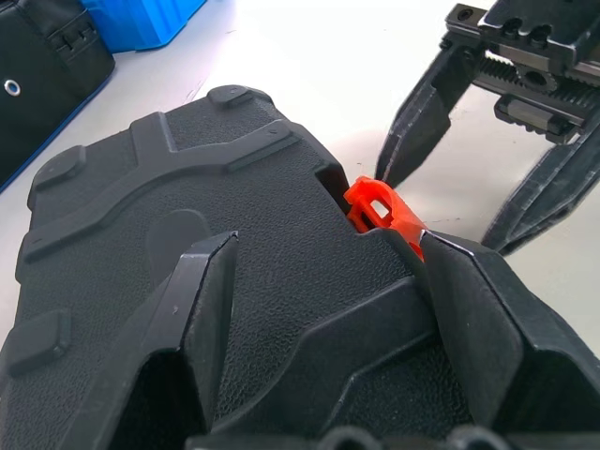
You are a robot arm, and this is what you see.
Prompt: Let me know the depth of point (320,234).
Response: Around 5.0 inches.

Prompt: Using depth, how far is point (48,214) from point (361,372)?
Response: 6.4 inches or so.

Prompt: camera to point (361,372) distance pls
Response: The camera is 3.8 inches from point (361,372).

